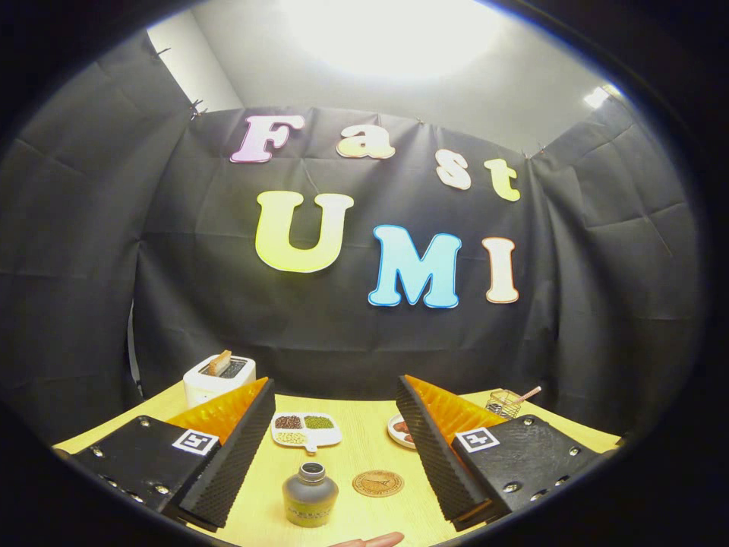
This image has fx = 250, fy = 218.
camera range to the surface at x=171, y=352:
61 centimetres
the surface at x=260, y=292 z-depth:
70 centimetres
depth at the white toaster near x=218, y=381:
37 centimetres
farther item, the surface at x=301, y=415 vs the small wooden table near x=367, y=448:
the surface at x=301, y=415
